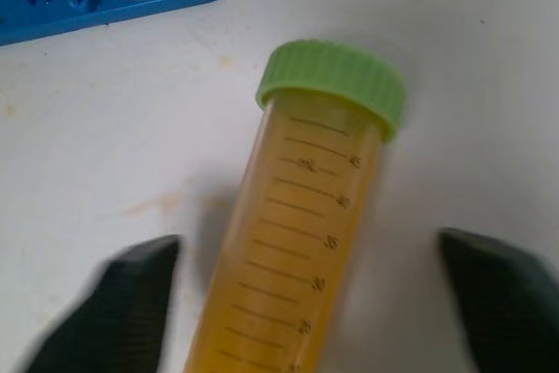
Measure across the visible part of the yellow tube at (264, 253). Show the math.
Actual span ≈ 3.1 cm
Endpoints: (222, 242), (343, 275)
Span in the image = √((343 - 222)² + (275 - 242)²) = 125 px
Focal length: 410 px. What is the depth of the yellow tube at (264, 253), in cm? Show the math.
Distance from the camera = focal length · actual span / span in the image = 410 · 3.1 / 125 = 10.2 cm
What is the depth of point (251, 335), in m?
0.092
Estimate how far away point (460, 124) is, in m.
0.111
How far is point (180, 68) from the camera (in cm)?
13.5
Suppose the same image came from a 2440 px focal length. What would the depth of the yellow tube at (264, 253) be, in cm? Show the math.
Distance from the camera = focal length · actual span / span in the image = 2440 · 3.1 / 125 = 60.5 cm
